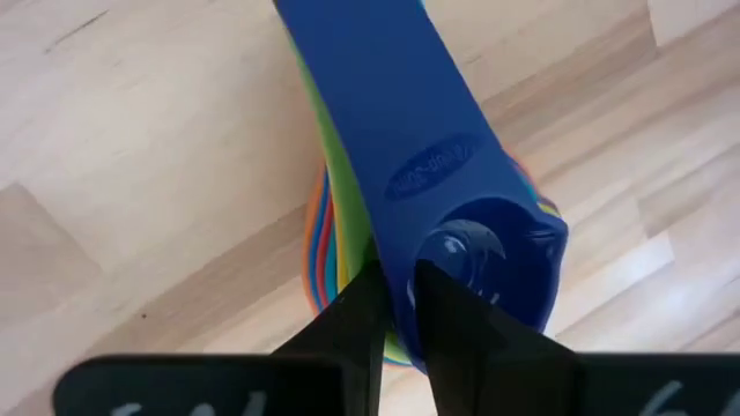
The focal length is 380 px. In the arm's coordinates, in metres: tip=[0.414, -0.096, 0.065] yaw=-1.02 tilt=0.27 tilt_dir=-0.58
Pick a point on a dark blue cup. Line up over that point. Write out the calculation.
Dark blue cup: pixel (464, 220)
Spot straight below the gripper: (351, 214)
Error right in the image ≈ 0.020 m
Error up in the image ≈ 0.015 m
Image right, in the arm's axes = (cos(yaw), sin(yaw)) = (cos(-1.02), sin(-1.02)) = (0.523, -0.852)
Image up, in the arm's axes = (-sin(yaw), cos(yaw)) = (0.852, 0.523)
Move = error right × image right + error up × image up = 0.020 × (0.523, -0.852) + 0.015 × (0.852, 0.523) = (0.023, -0.009) m
Target = tip + move = (0.414, -0.096) + (0.023, -0.009) = (0.437, -0.105) m
Distance to move = √(0.023² + (-0.009)²) = 0.025 m
Lined up before the move (within 0.02 m)? 0.025 ≥ 0.02, so no
